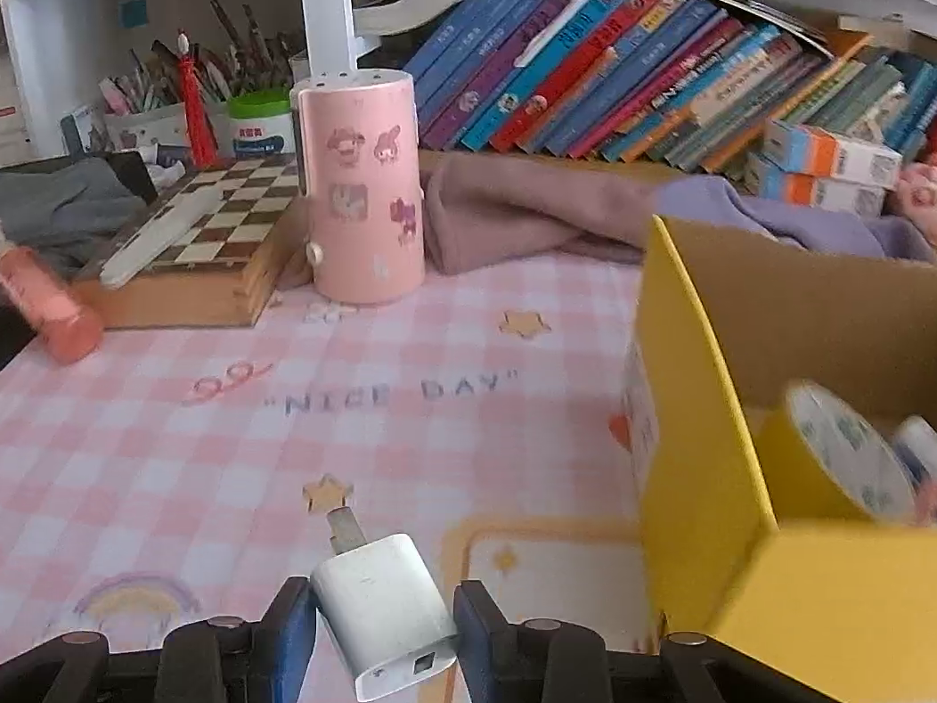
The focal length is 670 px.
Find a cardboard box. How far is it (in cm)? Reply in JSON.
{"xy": [795, 146], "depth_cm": 48.1}
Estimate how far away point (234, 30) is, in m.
0.724
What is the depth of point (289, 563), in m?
0.305
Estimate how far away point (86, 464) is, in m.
0.367
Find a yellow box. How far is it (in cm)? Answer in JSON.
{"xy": [865, 613], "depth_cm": 17.0}
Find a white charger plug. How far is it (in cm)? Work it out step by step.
Pixel: (390, 625)
Edge pixels: (325, 618), (430, 574)
Size in the image = √((430 - 325)² + (618 - 574)²) = 114 px
Actual size ≈ 2.2 cm
Distance from the camera = focal length · actual size / size in the image = 670 · 2.2 / 114 = 12.9 cm
